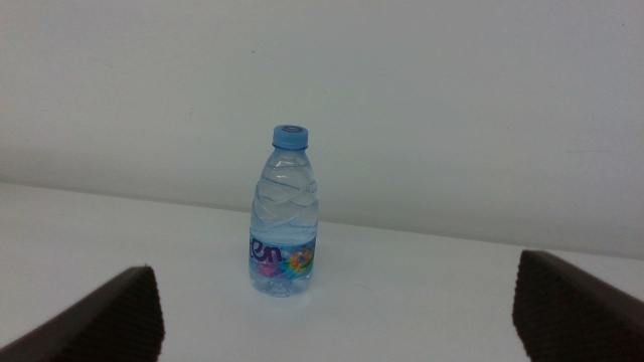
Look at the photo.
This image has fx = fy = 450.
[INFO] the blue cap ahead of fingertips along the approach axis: 28 cm.
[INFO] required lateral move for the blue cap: Left.
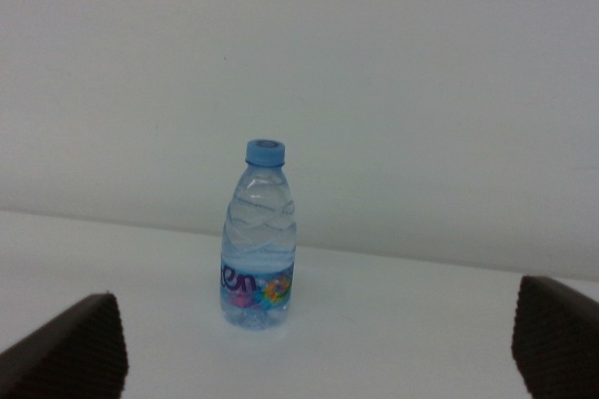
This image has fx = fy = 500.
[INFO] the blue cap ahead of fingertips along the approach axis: 28 cm.
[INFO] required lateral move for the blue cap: Left.
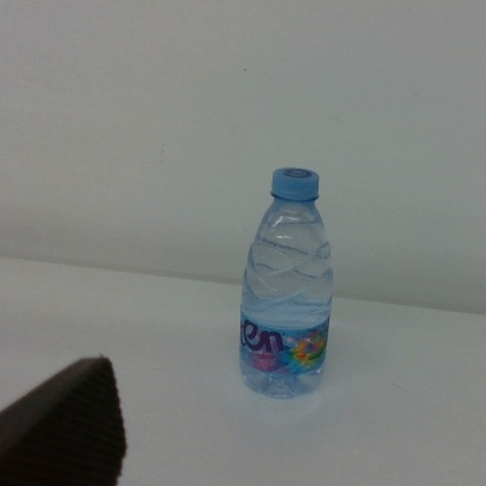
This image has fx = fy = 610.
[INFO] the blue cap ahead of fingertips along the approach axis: 28 cm.
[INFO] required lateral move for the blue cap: Left.
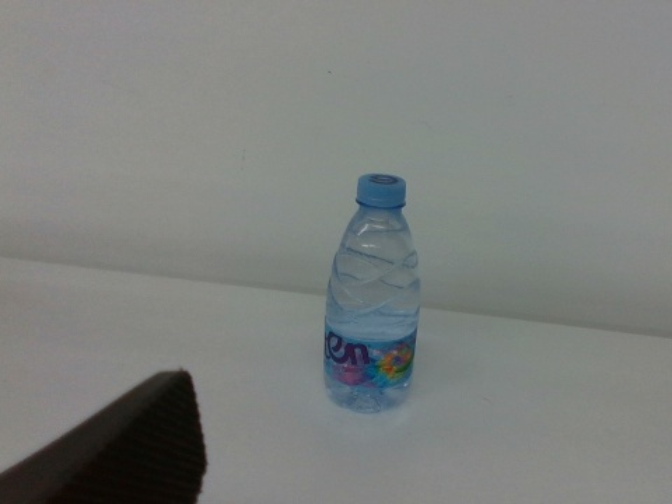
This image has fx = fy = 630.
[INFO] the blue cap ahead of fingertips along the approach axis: 28 cm.
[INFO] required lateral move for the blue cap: Left.
